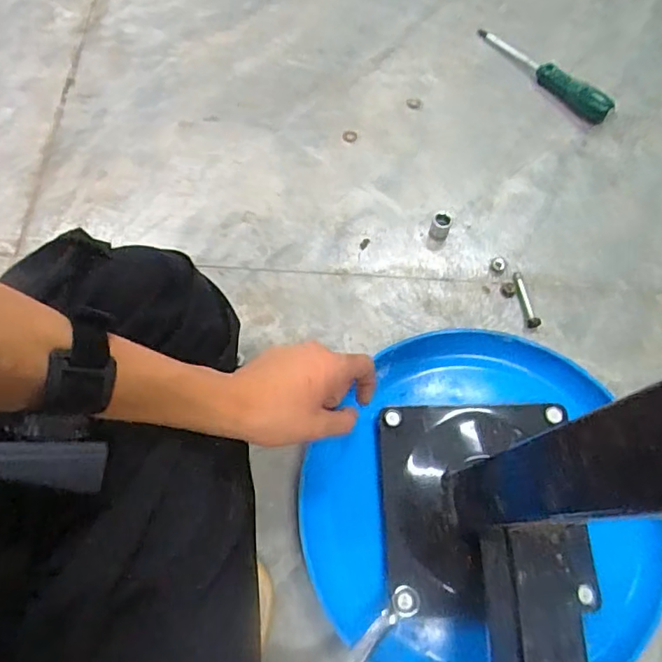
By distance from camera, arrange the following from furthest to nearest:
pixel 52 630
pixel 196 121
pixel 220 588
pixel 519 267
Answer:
pixel 196 121, pixel 519 267, pixel 220 588, pixel 52 630

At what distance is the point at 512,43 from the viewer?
2.251 feet

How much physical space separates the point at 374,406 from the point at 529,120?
0.393 m

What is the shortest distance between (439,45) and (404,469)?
1.697ft

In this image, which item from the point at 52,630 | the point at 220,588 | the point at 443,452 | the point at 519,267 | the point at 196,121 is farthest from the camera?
the point at 196,121

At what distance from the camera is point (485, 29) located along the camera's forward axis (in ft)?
2.249

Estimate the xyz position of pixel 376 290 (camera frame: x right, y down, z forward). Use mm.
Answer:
(45, -40, 549)

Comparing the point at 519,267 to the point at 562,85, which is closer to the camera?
the point at 519,267

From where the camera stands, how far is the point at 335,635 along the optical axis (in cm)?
42.9

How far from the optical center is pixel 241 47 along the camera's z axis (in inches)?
26.64

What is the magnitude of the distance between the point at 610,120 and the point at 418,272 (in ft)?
1.005

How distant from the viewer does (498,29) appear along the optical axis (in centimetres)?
69.0

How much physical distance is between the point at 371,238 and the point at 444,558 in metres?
0.310

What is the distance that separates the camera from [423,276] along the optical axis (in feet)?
1.835

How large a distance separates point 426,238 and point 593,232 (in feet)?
0.580

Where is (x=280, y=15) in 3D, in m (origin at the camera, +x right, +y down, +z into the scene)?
(-0.064, -0.401, 0.699)

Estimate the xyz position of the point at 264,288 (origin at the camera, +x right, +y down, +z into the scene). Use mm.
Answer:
(-66, -42, 545)

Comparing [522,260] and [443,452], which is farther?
[522,260]

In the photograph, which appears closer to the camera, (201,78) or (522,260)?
(522,260)

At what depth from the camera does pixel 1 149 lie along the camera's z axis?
1.995ft

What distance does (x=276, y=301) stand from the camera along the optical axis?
540mm

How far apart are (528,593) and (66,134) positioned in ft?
2.070

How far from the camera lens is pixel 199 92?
64.3cm
